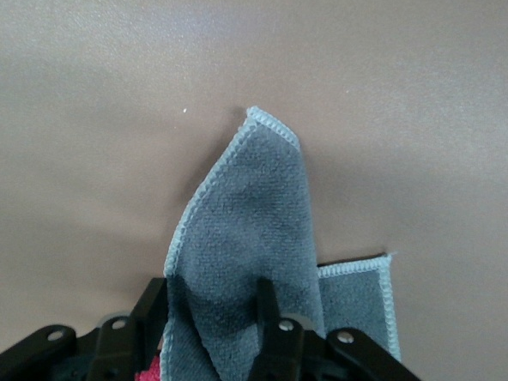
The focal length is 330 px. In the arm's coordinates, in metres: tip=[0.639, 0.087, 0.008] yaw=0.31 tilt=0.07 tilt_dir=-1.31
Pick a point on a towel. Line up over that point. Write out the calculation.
Towel: at (244, 230)
Spot straight below the gripper: (213, 297)
Error right in the picture ≈ 0.015 m
Error up in the picture ≈ 0.037 m
Picture right, in the arm's axes = (cos(yaw), sin(yaw)) = (cos(0.31), sin(0.31)) = (0.952, 0.305)
Picture up, in the arm's axes = (-sin(yaw), cos(yaw)) = (-0.305, 0.952)
Move = error right * picture right + error up * picture up = 0.015 * (0.952, 0.305) + 0.037 * (-0.305, 0.952) = (0.003, 0.040) m
Target = tip + move = (0.639, 0.087) + (0.003, 0.040) = (0.642, 0.127) m
Distance to move = sqrt(0.003^2 + 0.040^2) = 0.040 m
Lined up to begin with (within 0.02 m)? 0.040 >= 0.02, so no
